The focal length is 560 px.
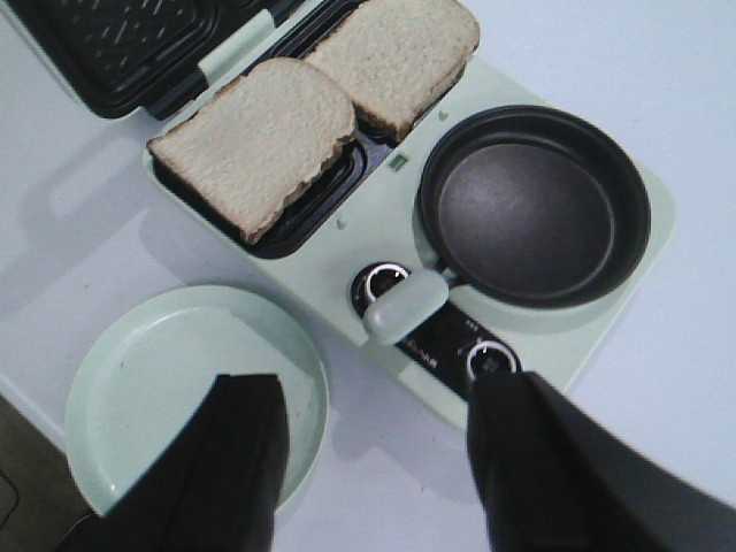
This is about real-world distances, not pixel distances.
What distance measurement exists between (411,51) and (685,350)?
0.323 meters

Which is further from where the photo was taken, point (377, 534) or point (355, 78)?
point (355, 78)

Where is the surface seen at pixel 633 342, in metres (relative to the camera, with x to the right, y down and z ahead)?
(0.213, 0.063, 0.453)

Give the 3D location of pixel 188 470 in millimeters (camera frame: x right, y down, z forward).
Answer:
(-27, 31, 86)

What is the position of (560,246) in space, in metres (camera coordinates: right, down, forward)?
(0.145, -0.012, 0.420)

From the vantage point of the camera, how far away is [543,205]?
0.432 metres

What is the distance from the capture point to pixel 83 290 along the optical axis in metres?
0.453

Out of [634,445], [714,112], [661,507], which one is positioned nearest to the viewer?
[661,507]

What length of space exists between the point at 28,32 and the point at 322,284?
23.8cm

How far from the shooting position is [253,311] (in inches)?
17.30

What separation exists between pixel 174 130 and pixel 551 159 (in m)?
0.289

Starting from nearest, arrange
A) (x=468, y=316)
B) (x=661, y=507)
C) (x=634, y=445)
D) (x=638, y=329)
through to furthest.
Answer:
(x=661, y=507)
(x=468, y=316)
(x=634, y=445)
(x=638, y=329)

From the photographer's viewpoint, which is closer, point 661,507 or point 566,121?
point 661,507

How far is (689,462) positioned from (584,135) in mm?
255

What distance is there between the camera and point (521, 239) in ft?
1.379

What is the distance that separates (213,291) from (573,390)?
0.941ft

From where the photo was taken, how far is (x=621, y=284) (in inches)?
15.90

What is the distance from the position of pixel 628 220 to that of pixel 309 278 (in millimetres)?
233

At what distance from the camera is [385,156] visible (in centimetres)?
43.8

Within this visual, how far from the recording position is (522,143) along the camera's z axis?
451mm

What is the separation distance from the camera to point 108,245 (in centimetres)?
46.7

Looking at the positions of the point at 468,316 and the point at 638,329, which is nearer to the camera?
the point at 468,316

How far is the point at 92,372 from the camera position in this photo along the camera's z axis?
42.0 centimetres
